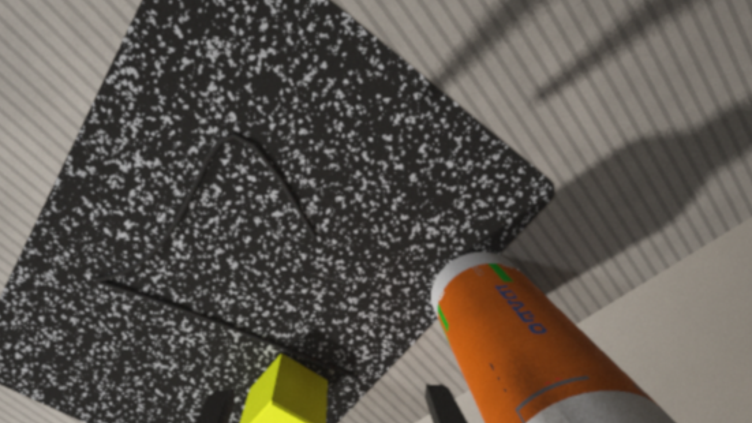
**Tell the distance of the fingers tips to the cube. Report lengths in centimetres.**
About 13.7 cm

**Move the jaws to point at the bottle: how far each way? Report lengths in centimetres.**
Right 8.0 cm, down 2.3 cm

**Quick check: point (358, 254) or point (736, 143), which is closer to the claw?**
Point (358, 254)

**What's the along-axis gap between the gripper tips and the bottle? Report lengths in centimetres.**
About 1.0 cm

